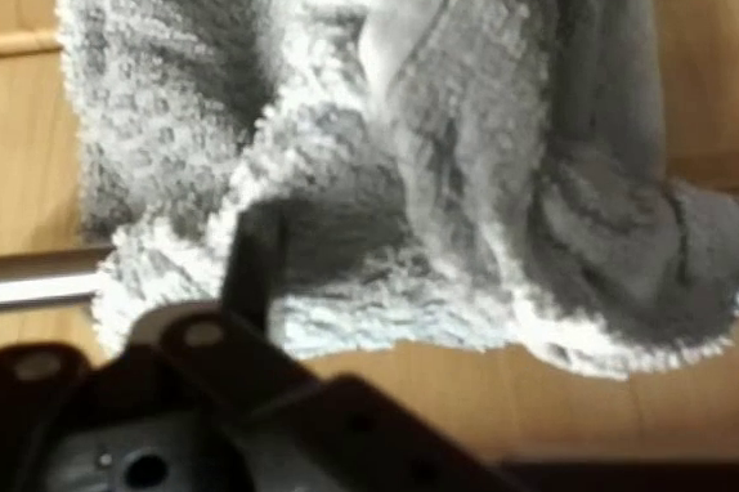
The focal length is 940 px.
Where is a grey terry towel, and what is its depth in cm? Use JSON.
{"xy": [451, 45], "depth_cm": 15.8}
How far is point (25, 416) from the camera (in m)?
0.099
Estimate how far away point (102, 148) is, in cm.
21.6
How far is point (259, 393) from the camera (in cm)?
10.2
